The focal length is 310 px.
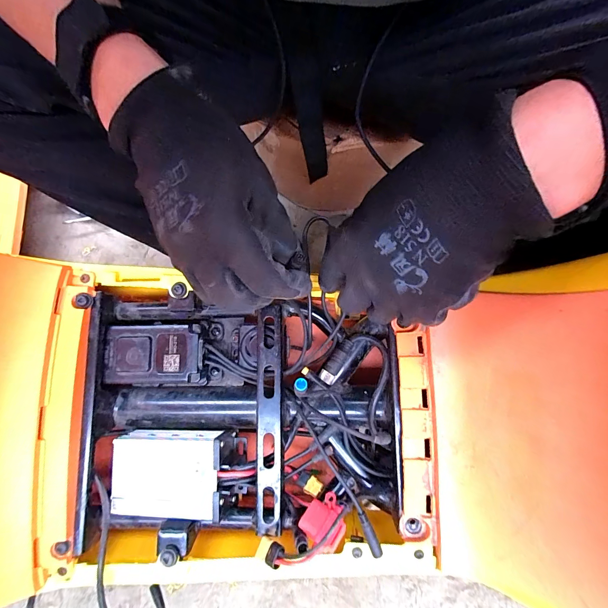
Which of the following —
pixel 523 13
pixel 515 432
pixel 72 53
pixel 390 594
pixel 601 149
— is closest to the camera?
pixel 601 149

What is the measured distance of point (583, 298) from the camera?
186mm

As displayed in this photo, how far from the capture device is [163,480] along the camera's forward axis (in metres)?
0.312

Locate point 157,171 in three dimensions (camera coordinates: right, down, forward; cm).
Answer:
(-8.3, -7.5, 17.6)

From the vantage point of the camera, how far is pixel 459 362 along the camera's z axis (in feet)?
0.791

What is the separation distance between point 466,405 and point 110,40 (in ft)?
1.030

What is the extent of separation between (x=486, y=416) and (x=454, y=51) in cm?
30.0

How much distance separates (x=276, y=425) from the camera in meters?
0.280

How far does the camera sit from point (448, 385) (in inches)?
9.59

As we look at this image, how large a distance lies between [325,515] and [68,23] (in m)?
0.355

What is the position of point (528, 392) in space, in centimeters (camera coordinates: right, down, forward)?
(14.2, 5.6, 19.6)

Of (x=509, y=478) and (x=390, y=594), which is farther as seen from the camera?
(x=390, y=594)

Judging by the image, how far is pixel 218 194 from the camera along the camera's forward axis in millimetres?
168

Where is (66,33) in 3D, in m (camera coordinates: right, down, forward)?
(-0.123, -0.140, 0.162)

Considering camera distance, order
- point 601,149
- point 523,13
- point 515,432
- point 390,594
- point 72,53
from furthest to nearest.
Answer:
1. point 390,594
2. point 523,13
3. point 515,432
4. point 72,53
5. point 601,149

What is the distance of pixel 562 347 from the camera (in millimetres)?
185

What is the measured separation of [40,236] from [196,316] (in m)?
0.531

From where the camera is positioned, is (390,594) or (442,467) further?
(390,594)

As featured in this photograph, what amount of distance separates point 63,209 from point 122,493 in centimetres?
60.4

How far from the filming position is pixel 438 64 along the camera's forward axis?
0.910 feet

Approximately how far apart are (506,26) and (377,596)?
2.209 feet

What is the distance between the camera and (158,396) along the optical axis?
0.314 m

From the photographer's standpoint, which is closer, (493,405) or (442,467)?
(493,405)
